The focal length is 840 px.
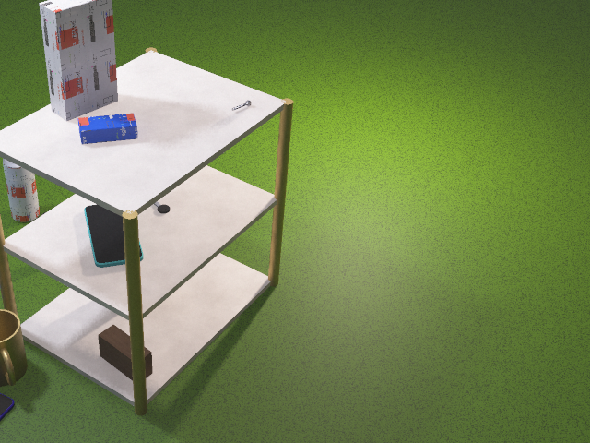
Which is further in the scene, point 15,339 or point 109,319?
point 109,319

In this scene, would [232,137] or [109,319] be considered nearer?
[232,137]

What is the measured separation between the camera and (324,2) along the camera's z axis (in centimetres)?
253.4

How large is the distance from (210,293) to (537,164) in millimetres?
848

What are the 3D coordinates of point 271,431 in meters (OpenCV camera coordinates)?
(-0.035, 0.312, 1.256)

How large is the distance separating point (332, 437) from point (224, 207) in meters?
0.400

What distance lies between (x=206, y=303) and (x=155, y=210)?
20.0 cm

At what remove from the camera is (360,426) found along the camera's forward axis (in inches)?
50.24

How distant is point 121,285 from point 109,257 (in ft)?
0.191

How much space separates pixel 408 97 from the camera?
6.898 feet

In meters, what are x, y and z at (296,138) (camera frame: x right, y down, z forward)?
(0.003, -0.187, 1.911)

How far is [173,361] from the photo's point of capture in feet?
4.387

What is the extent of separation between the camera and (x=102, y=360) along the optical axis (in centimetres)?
132.7

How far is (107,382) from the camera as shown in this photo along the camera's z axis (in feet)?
4.238

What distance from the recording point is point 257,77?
213.1 centimetres

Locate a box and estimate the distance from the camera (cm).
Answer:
(107,128), 115.4 cm

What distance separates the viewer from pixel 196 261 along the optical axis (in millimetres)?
1257

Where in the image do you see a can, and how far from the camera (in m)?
[21, 192], 1.553 m

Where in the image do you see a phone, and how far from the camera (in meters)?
(106, 236), 1.274 meters

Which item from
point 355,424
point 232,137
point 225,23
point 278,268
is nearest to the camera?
point 232,137
